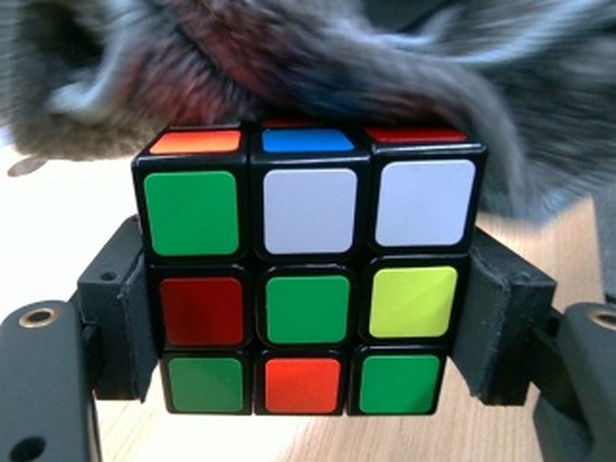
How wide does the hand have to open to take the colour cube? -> 62 millimetres
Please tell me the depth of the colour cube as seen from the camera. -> 76 millimetres
